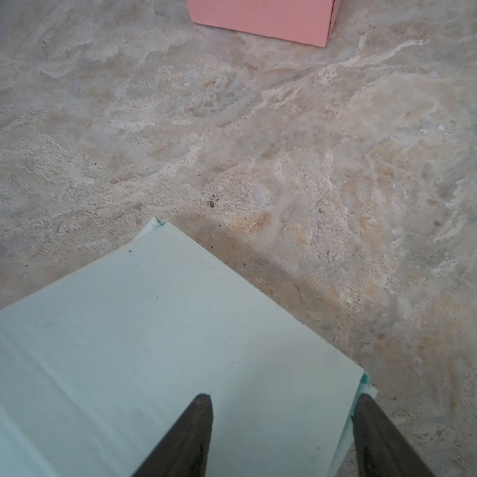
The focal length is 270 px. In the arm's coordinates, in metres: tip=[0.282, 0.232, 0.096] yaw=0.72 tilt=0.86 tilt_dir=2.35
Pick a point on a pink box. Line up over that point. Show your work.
Pink box: pixel (295, 20)
Going straight down, the gripper lands at: (279, 401)
Gap right in the image: about 0.016 m
Gap up in the image: about 0.309 m
Image right, in the arm's axes = (cos(yaw), sin(yaw)) = (cos(0.72), sin(0.72)) = (0.752, 0.659)
Image up, in the arm's axes = (-sin(yaw), cos(yaw)) = (-0.659, 0.752)
Move = gap right * image right + gap up * image up = 0.016 * (0.752, 0.659) + 0.309 * (-0.659, 0.752) = (-0.192, 0.243) m
Goal = tip + move = (0.282, 0.232) + (-0.192, 0.243) = (0.090, 0.475) m
Length of the move = sqrt((-0.192)^2 + 0.243^2) = 0.310 m
Already lined up (within 0.02 m)? 0.310 >= 0.02, so no
